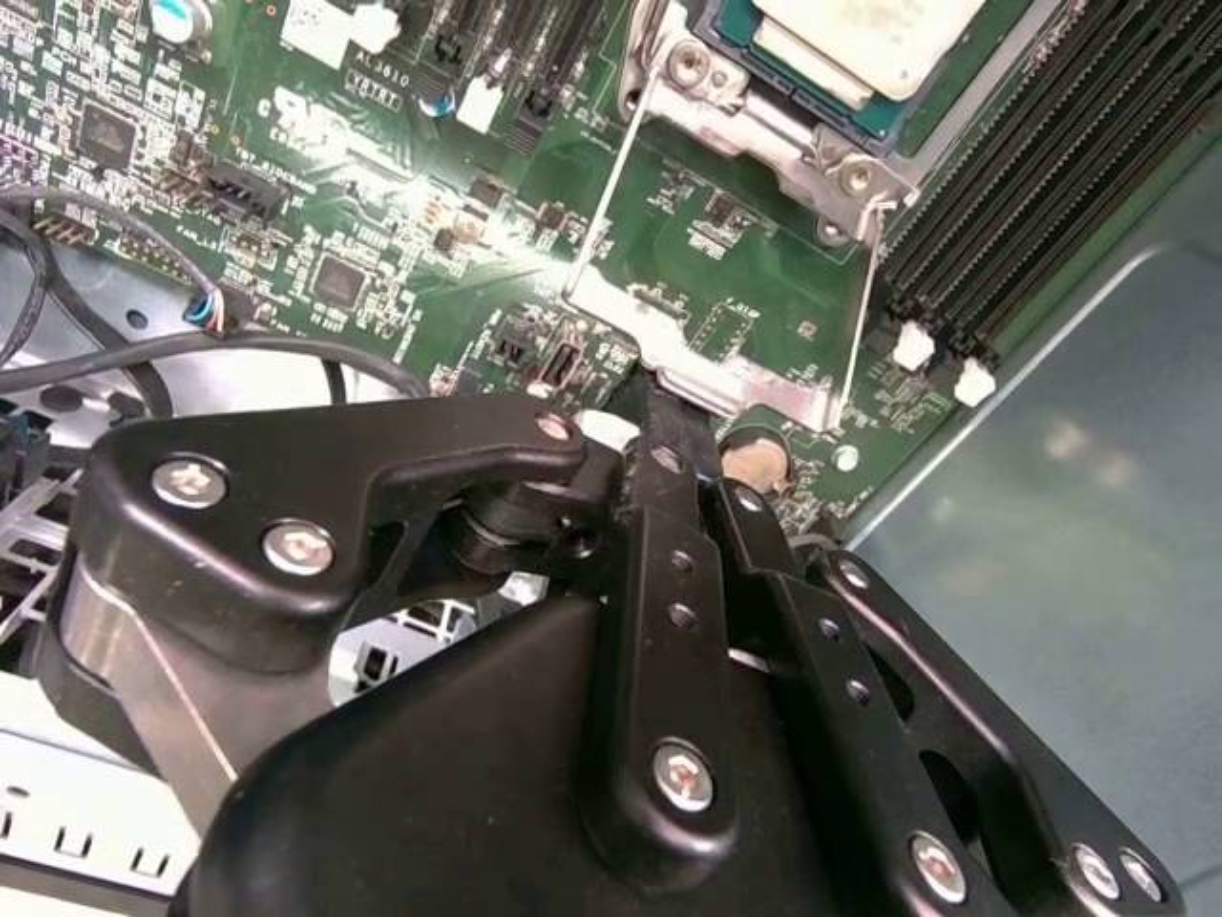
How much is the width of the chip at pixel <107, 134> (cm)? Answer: 1.3 cm
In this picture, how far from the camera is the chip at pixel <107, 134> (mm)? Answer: 171 mm
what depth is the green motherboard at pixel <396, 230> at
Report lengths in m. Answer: 0.184 m
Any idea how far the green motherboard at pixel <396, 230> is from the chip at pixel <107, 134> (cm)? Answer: 6.7 cm
